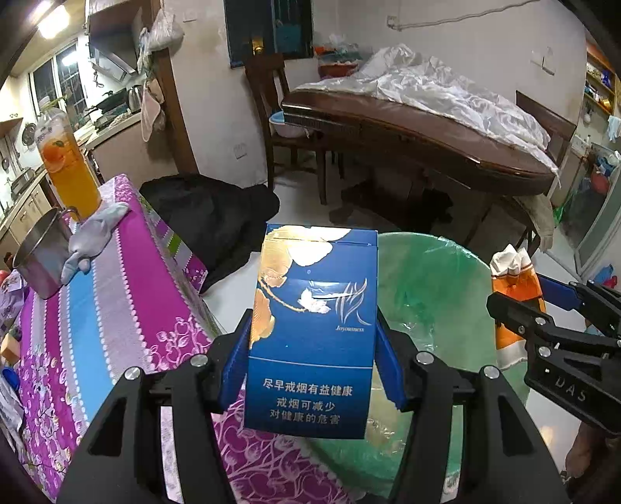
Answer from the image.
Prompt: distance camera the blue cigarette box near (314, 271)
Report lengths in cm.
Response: ~10.6cm.

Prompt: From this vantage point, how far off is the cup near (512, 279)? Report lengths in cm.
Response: ~12.1cm.

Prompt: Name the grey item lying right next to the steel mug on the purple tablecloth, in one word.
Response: Glove

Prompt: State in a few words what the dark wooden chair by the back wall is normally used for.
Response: Sitting on

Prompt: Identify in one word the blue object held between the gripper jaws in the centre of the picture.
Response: Box

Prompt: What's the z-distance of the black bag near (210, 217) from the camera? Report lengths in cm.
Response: ~112.2cm.

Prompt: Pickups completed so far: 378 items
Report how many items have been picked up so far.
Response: So far, 378 items have been picked up.

